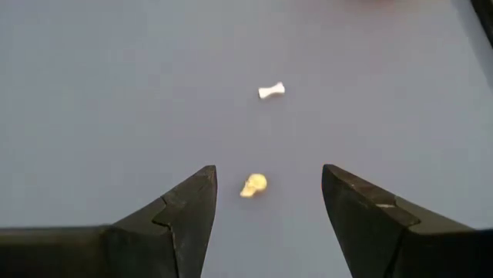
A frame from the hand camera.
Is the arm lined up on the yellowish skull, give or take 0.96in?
No
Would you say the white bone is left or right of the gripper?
I'd say right.
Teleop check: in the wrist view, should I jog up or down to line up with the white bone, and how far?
The white bone is 0.5in up.
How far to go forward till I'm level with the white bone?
Looks like 5.4in.
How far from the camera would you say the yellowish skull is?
8.2in, roughly.
